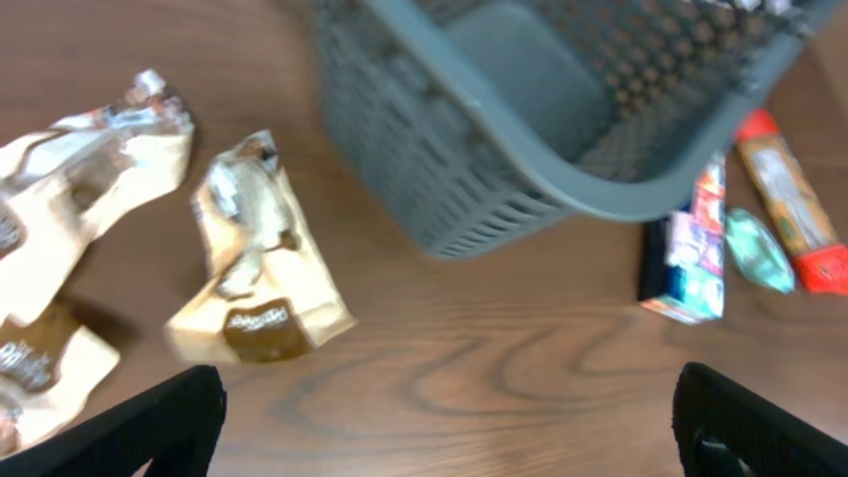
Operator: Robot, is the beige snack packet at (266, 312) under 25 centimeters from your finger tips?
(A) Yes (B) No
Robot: (B) No
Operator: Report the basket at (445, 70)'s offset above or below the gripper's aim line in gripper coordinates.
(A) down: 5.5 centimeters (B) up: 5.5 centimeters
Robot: (B) up: 5.5 centimeters
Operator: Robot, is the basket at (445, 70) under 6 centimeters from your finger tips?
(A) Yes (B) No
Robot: (B) No
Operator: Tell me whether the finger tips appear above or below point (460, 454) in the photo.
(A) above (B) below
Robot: (A) above
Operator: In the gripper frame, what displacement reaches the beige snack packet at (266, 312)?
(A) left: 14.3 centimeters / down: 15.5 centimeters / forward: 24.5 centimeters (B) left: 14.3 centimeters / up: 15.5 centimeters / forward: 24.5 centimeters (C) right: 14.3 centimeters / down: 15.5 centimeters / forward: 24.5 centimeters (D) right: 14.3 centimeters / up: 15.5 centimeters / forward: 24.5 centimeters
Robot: (A) left: 14.3 centimeters / down: 15.5 centimeters / forward: 24.5 centimeters
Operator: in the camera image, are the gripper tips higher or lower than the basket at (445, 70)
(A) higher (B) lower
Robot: (B) lower
